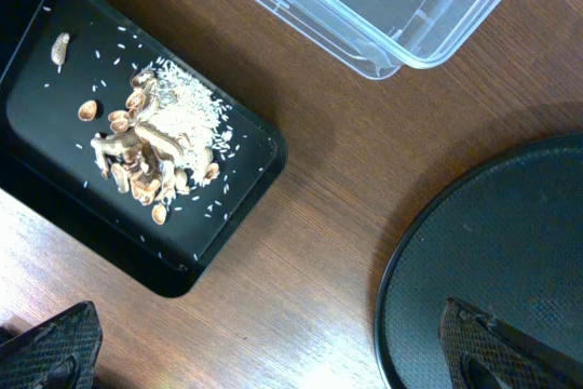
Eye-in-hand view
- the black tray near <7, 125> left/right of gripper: left
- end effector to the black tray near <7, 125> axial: 25.9 cm
